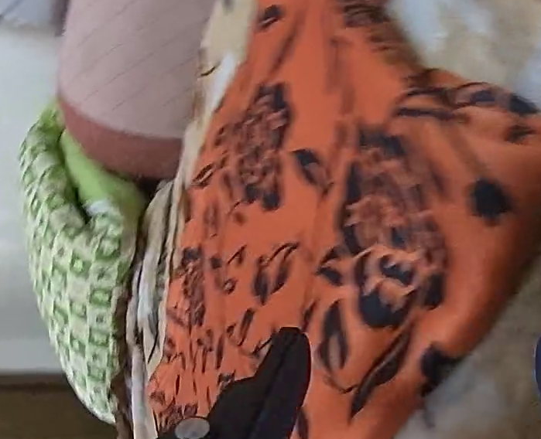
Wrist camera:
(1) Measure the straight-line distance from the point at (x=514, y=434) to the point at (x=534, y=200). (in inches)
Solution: Just about 2.7 inches.
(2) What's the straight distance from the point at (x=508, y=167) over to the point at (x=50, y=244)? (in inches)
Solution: They're about 27.4 inches apart.
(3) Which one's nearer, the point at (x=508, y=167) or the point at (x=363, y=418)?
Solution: It's the point at (x=508, y=167).
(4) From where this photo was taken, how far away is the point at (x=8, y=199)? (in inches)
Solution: It's roughly 38.9 inches from the lens.
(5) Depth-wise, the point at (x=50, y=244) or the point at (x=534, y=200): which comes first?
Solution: It's the point at (x=534, y=200).
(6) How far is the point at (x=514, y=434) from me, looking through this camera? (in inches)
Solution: That's 4.4 inches.
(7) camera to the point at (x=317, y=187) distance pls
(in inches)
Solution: Around 7.9 inches.
